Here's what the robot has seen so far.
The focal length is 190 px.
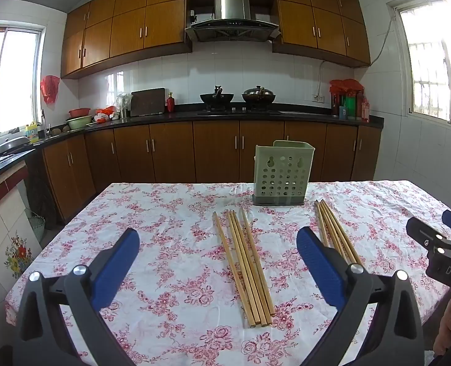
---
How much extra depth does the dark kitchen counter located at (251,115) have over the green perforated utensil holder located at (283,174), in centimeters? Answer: About 97.3 centimetres.
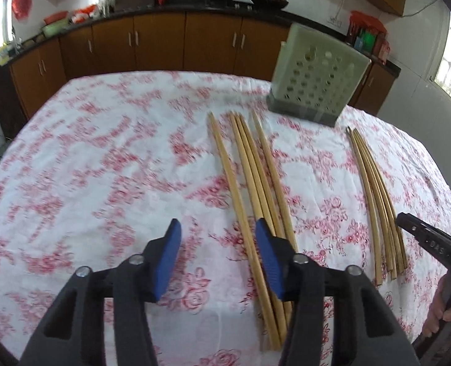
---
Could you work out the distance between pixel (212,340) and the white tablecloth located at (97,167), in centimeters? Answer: That's roughly 17.7 centimetres.
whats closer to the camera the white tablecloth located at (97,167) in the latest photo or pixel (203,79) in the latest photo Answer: Closer: the white tablecloth located at (97,167) in the latest photo
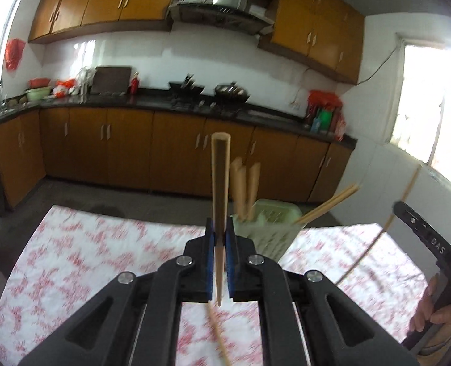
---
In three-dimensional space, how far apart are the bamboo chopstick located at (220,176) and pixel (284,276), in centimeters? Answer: Roughly 5.2 centimetres in a straight line.
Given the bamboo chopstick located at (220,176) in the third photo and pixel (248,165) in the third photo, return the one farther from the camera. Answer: It would be pixel (248,165) in the third photo.
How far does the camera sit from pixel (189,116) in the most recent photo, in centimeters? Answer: I'd say 118.8 centimetres.
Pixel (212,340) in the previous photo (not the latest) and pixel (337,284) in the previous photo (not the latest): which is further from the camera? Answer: Pixel (212,340) in the previous photo (not the latest) is farther.
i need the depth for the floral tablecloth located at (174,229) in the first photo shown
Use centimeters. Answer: Roughly 33.2 centimetres.
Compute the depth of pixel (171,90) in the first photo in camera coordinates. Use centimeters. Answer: 172.7 centimetres.
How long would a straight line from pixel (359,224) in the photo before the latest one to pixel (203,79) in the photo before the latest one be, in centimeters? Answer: About 31.4 centimetres.
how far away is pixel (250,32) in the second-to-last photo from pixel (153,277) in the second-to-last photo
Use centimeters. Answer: Straight line: 131.2 centimetres.
